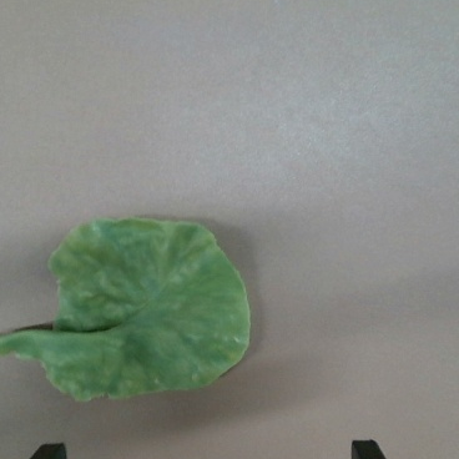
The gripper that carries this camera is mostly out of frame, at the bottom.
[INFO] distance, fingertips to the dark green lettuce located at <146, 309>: 12 cm
